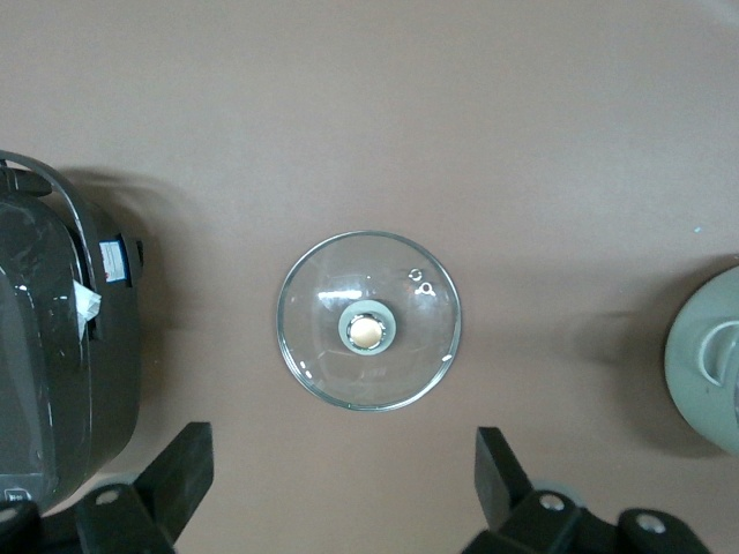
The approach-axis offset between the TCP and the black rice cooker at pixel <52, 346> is 25.9 cm.
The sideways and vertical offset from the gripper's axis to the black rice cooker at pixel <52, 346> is 29.8 cm to the left and 2.3 cm down.
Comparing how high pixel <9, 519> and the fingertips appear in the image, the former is lower.
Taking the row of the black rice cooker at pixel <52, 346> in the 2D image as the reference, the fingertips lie below it.
